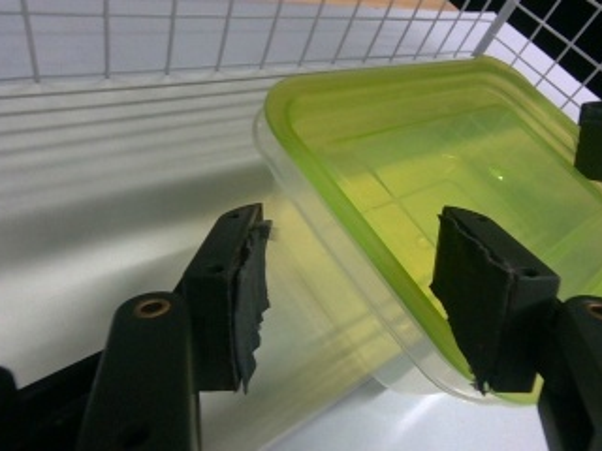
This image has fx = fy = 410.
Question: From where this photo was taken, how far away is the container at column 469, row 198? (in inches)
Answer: 8.1 inches.

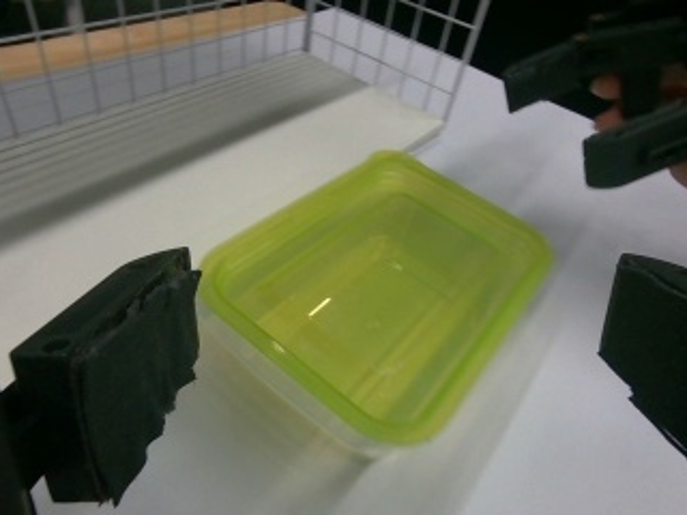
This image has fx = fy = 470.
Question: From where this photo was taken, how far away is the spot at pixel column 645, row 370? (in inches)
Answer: 3.2 inches.

